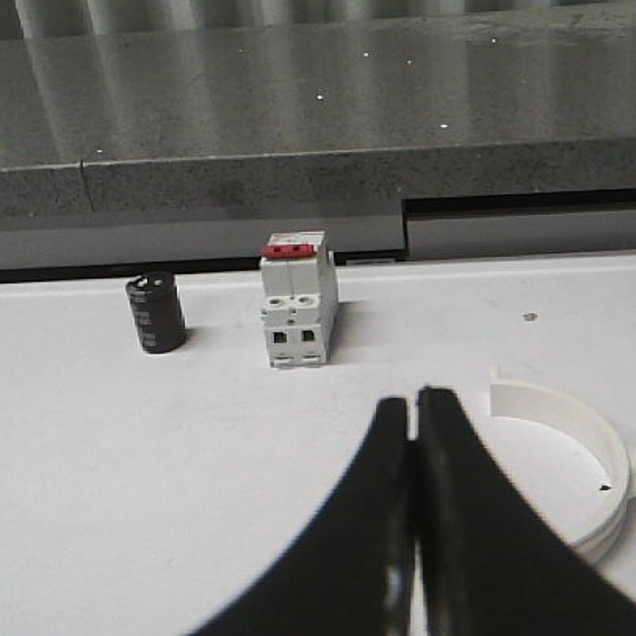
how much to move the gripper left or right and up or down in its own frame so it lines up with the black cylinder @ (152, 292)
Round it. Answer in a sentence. The in-plane displacement from the gripper axis to the black cylinder @ (152, 292) amounts to 0.17m left and 0.13m down.
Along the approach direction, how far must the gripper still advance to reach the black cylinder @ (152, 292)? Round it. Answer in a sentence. The remaining forward travel before the fingers are even with the black cylinder @ (152, 292) is 0.35m.
